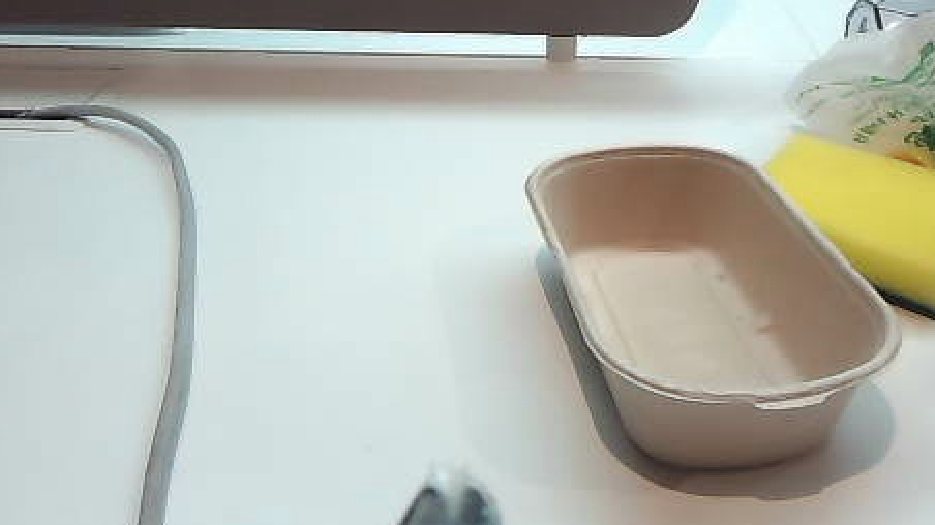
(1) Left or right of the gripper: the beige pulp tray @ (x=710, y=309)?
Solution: Right
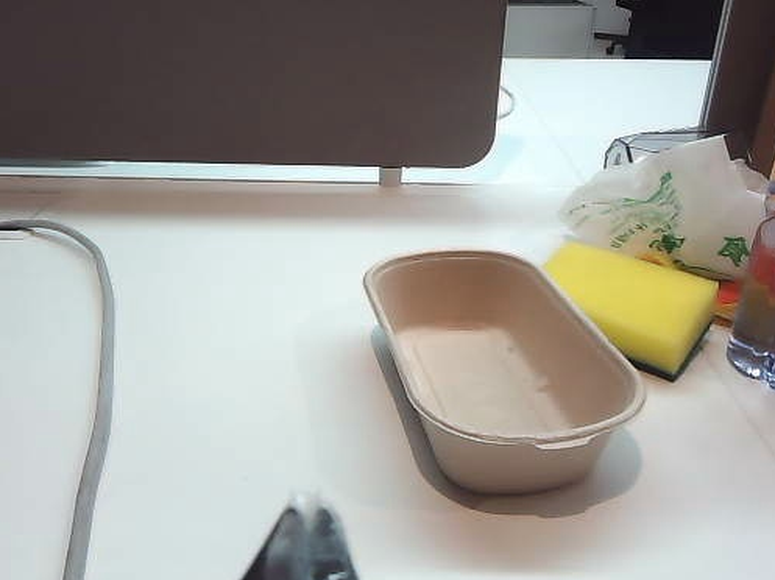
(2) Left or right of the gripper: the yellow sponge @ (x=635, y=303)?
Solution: Right
